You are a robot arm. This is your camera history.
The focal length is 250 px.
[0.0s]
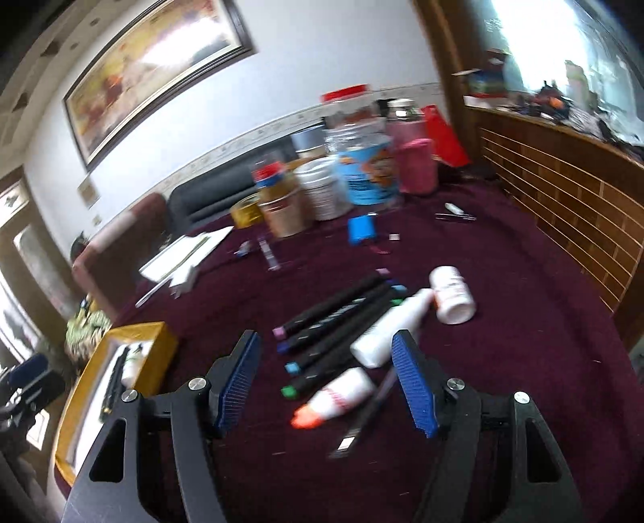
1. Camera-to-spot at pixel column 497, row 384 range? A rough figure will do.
Approx. 15 cm.
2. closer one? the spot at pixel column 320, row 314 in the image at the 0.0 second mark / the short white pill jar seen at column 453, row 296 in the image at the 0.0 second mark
The short white pill jar seen at column 453, row 296 in the image at the 0.0 second mark.
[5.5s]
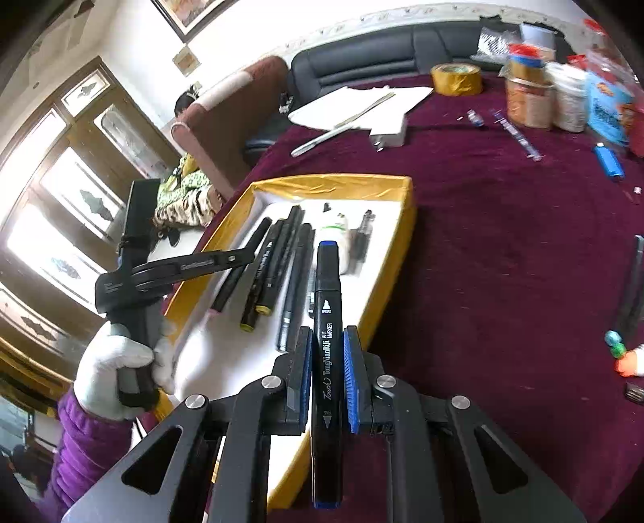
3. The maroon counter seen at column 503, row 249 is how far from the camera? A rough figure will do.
Approx. 18 cm.
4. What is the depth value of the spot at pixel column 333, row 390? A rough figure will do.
Approx. 9 cm.
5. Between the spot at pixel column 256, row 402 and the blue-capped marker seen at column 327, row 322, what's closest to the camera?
The spot at pixel column 256, row 402.
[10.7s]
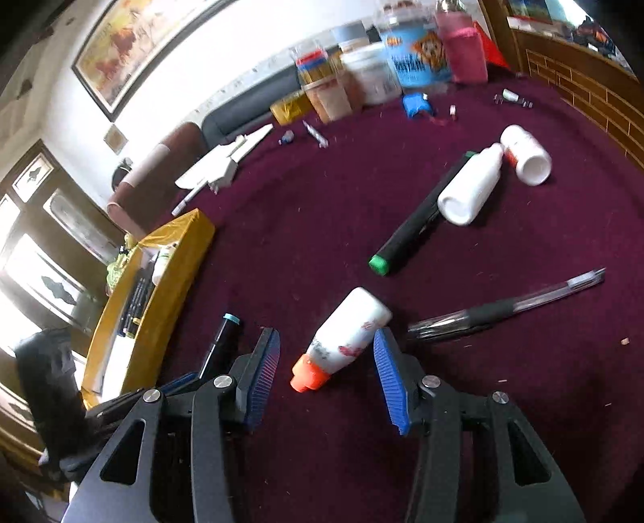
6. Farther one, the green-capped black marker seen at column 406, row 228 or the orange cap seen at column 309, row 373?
The green-capped black marker.
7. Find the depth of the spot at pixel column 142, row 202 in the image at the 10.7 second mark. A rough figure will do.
Approx. 112 cm.
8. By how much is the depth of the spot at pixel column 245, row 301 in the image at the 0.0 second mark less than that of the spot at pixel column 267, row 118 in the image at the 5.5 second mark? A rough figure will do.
96 cm.
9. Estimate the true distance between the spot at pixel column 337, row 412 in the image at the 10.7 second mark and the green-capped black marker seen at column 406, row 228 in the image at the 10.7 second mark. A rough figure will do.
Approx. 13 cm.
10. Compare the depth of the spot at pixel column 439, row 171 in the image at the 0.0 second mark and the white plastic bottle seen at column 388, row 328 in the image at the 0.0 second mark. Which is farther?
The spot at pixel column 439, row 171 in the image at the 0.0 second mark.
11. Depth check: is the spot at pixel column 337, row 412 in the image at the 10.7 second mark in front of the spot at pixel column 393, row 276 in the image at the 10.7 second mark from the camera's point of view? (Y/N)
Y.
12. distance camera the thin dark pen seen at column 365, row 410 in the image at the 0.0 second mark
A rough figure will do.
Approx. 18 cm.
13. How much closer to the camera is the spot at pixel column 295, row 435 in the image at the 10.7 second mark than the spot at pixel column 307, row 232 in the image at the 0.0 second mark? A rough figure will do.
32 cm.
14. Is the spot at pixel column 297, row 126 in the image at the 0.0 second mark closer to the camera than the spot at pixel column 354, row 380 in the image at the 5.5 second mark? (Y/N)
N.
